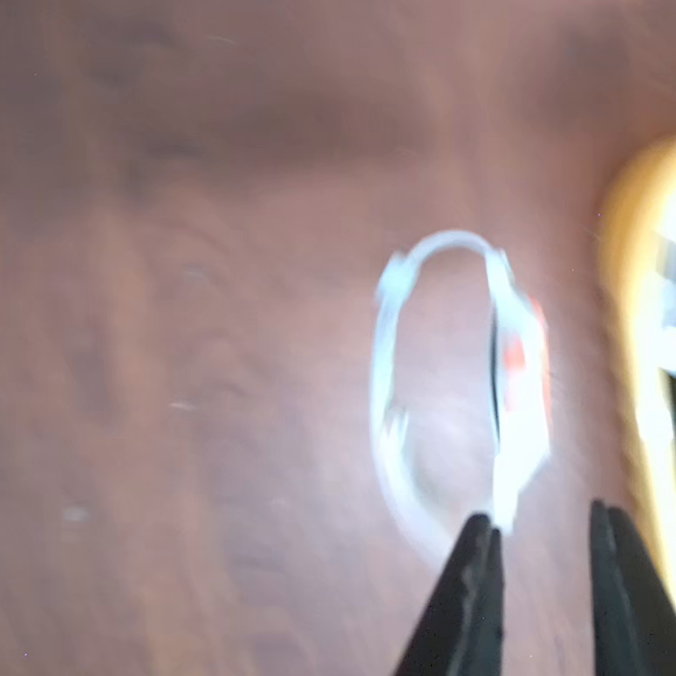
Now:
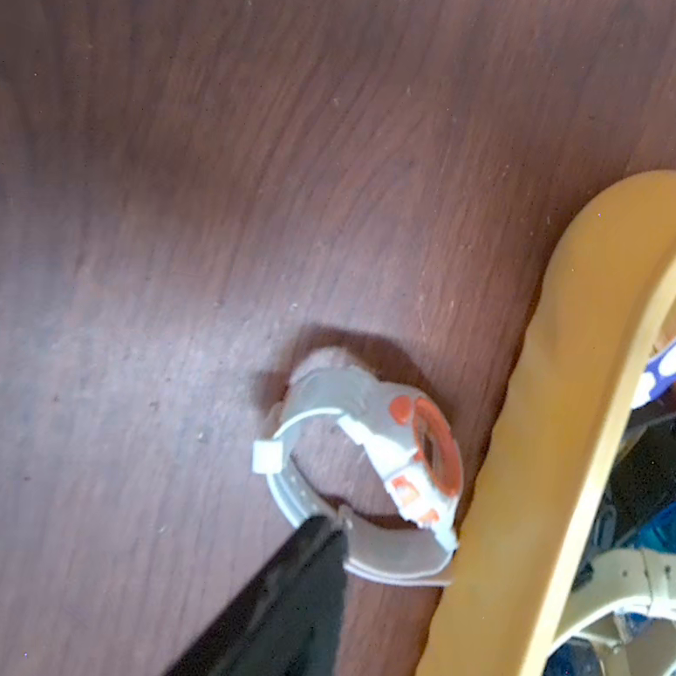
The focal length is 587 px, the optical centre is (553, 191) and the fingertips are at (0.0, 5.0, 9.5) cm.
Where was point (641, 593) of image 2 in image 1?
out of view
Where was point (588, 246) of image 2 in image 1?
[604, 243]
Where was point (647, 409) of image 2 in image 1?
out of view
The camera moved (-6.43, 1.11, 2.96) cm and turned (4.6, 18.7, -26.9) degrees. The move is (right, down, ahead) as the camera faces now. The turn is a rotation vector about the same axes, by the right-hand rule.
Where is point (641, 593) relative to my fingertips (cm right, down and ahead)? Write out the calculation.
In image 1: out of view, so can't triangulate
Estimated depth ≈ 16.1 cm
Right of the camera ≈ 2.4 cm
Down from the camera ≈ 10.3 cm
From the fingertips = (right, down, depth) - fingertips = (2.4, 10.3, 16.1) - (0.0, 5.0, 9.5) = (2.4, 5.3, 6.6) cm
Between the fingers? no
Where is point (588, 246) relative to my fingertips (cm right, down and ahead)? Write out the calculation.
In image 1: (604, 243)
Lens distortion: small
With the camera's turn undone = (604, 243) rotated by (-4.6, -18.7, 26.9) degrees = (374, 265)
Parallax in x = 374 - 588 = -214 px
Pixels from centre = 374 - 553 = -179 px
Depth = (focal length · move right - pixels from centre · move ahead) / parallax = (587 · (-6.43) - (-179) · 2.96) / (-214) = (-3774.41 - (-529.84)) / (-214) = -3244.57 / (-214) = 15.2 cm
Right of the camera = (x - centre x) · depth / focal length = (588 - 553) · 15.2 / 587 = 0.9 cm
Down from the camera = (y - centre y) · depth / focal length = (246 - 191) · 15.2 / 587 = 1.4 cm
From the fingertips = (right, down, depth) - fingertips = (0.9, 1.4, 15.2) - (0.0, 5.0, 9.5) = (0.9, -3.6, 5.7) cm
Between the fingers? no
